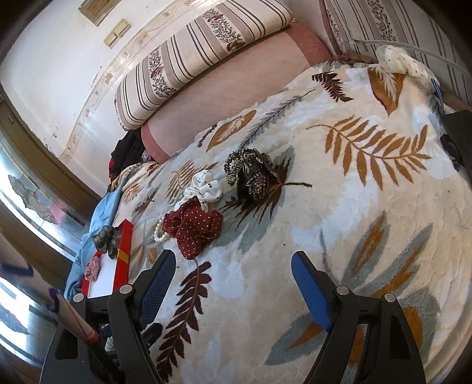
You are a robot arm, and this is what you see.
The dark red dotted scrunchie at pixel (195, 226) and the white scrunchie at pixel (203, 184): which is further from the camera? white scrunchie
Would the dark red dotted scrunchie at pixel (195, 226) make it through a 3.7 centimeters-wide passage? No.
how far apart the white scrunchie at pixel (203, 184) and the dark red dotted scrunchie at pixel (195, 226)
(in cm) 8.5
